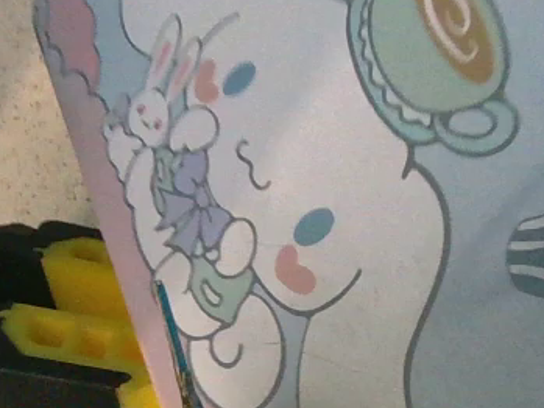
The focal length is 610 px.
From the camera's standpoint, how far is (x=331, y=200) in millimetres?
106

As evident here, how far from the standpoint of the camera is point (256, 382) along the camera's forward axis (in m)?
0.109

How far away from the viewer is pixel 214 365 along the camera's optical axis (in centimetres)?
11.4

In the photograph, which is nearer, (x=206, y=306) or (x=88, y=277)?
(x=206, y=306)

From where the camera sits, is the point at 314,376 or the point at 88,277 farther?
the point at 88,277

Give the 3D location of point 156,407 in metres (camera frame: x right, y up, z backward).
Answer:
(-0.026, -0.045, -0.133)

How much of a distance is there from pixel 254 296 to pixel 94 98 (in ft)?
0.221

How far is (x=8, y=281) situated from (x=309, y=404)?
4.26 inches

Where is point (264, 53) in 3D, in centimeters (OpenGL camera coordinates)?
(-0.2, 2.9, -11.8)

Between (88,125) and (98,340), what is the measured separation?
0.173 feet

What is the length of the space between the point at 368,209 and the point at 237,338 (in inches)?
1.33

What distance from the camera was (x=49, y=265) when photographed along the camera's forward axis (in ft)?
0.554

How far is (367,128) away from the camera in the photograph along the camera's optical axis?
105mm

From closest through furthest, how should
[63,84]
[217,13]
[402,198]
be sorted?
[402,198] < [217,13] < [63,84]

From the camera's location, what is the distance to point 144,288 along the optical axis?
12.6cm

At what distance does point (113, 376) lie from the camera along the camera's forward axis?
133mm

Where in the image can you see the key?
[183, 355]

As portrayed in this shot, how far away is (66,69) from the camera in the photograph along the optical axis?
0.154m
